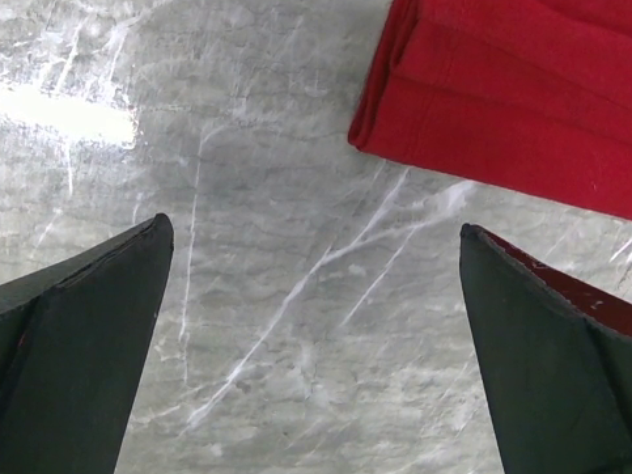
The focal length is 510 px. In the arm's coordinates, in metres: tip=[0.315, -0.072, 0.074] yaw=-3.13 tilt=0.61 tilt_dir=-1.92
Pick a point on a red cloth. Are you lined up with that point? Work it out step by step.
Red cloth: at (564, 58)
Where the gripper would land if lowered vertically: (284, 168)
Gap right in the picture ≈ 0.108 m
Gap up in the picture ≈ 0.045 m
Picture right, in the arm's axes = (cos(yaw), sin(yaw)) = (cos(-3.13), sin(-3.13)) = (-1.000, -0.012)
Picture up, in the arm's axes = (-sin(yaw), cos(yaw)) = (0.012, -1.000)
Move = gap right * picture right + gap up * picture up = 0.108 * (-1.000, -0.012) + 0.045 * (0.012, -1.000) = (-0.107, -0.046) m
Goal = tip + move = (0.315, -0.072) + (-0.107, -0.046) = (0.208, -0.118) m
Distance to move = sqrt((-0.107)^2 + (-0.046)^2) = 0.116 m
Lined up (within 0.02 m)? 0.116 >= 0.02, so no
